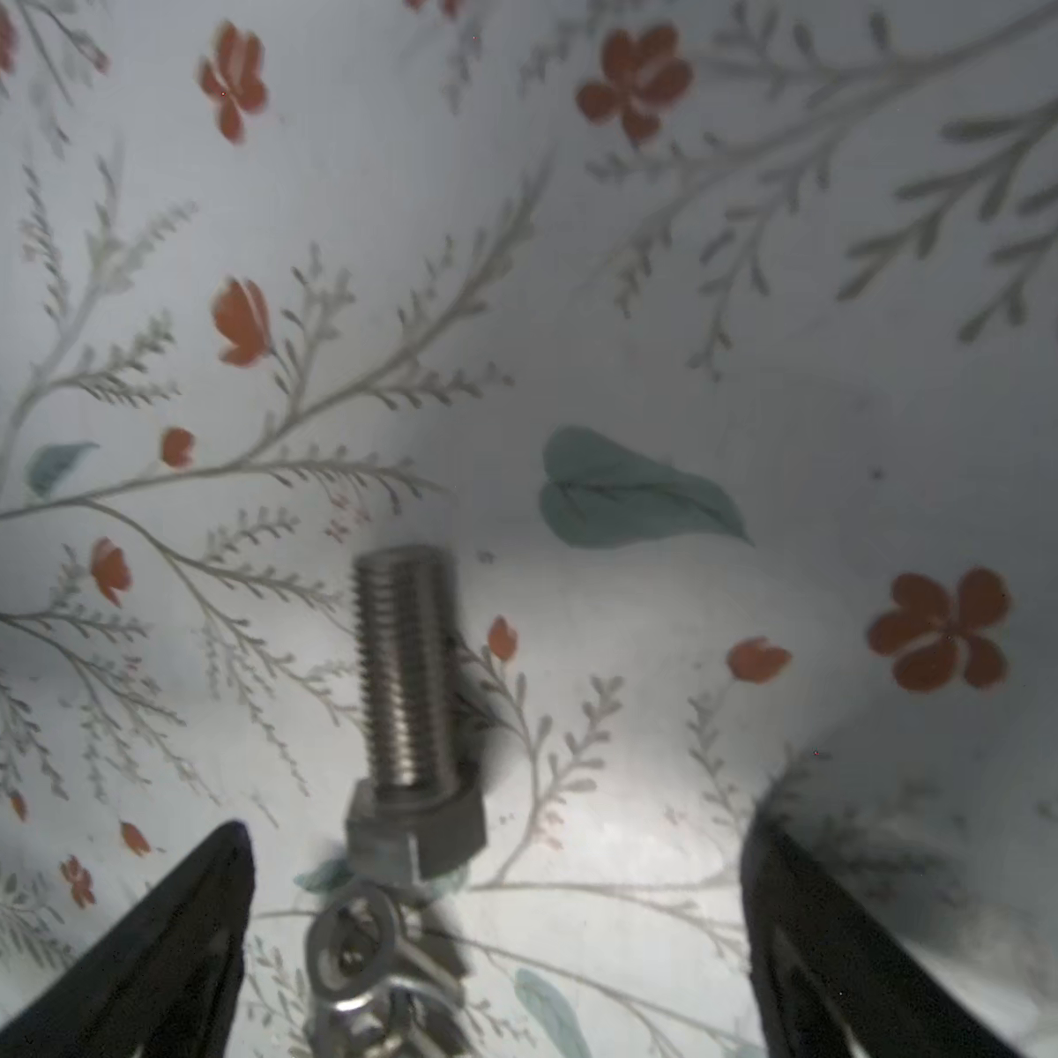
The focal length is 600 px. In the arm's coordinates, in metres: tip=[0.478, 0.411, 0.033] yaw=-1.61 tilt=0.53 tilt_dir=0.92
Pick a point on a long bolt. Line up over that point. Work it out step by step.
Long bolt: at (427, 729)
Where the gripper would land: (536, 791)
Error right in the picture ≈ -0.014 m
Error up in the picture ≈ 0.015 m
Picture right, in the arm's axes = (cos(yaw), sin(yaw)) = (cos(-1.61), sin(-1.61)) = (-0.039, -0.999)
Picture up, in the arm's axes = (-sin(yaw), cos(yaw)) = (0.999, -0.039)
Move = error right × picture right + error up × picture up = -0.014 × (-0.039, -0.999) + 0.015 × (0.999, -0.039) = (0.016, 0.013) m
Goal = tip + move = (0.478, 0.411) + (0.016, 0.013) = (0.494, 0.424) m
Length of the move = √(0.016² + 0.013²) = 0.021 m
Already lined up (within 0.02 m)? 0.021 ≥ 0.02, so no
